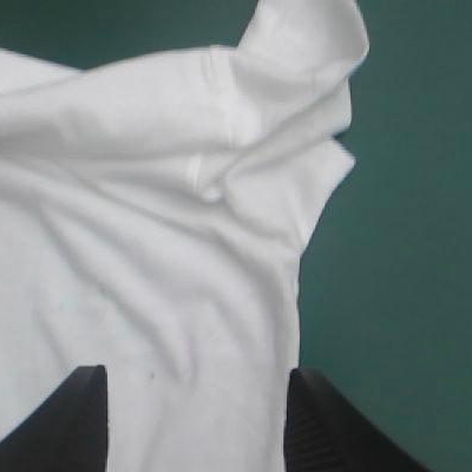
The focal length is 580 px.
<question>Forward distance along the gripper's axis, fingertips to the white T-shirt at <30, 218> in cm? A rough figure will do.</question>
<answer>That'd be 21 cm.</answer>
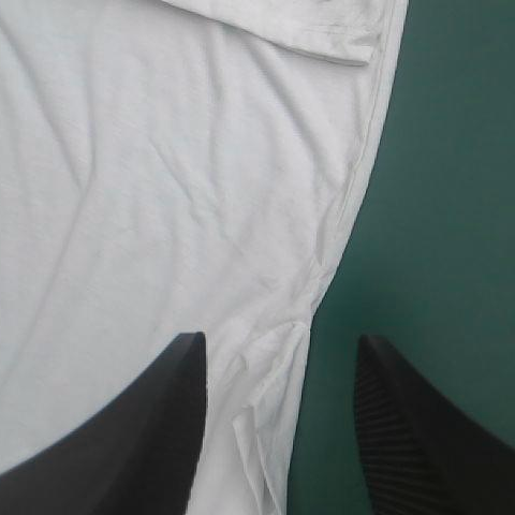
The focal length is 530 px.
<question>Forward distance along the gripper's axis, fingertips to the white short-sleeved fabric T-shirt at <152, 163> in cm? A rough figure will do.</question>
<answer>That'd be 25 cm.</answer>
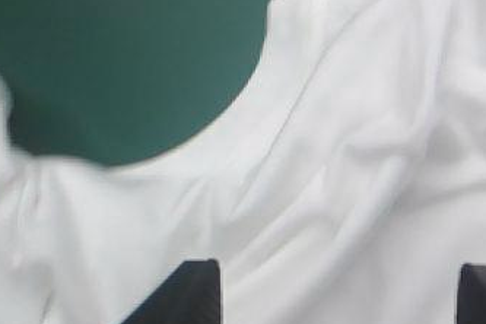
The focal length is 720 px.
<question>Forward distance along the gripper's axis, fingertips to the white T-shirt at <413, 135> in cm? A rough figure will do.</question>
<answer>That'd be 16 cm.</answer>
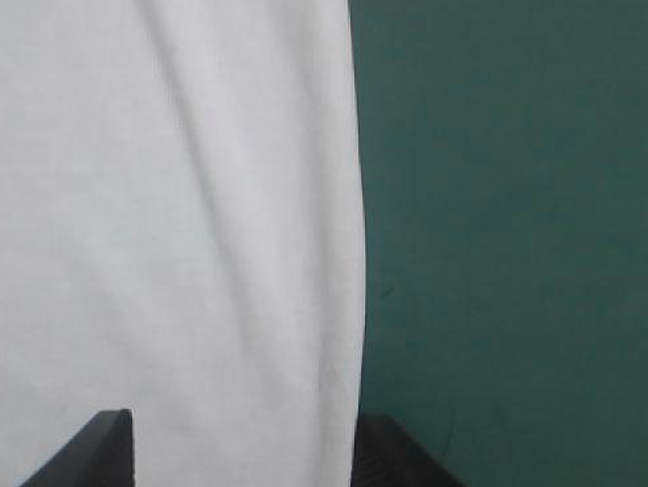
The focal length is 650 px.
<question>Forward distance along the gripper's axis, fingertips to the white short-sleeved fabric T-shirt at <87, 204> in cm? A rough figure will do.</question>
<answer>That'd be 23 cm.</answer>
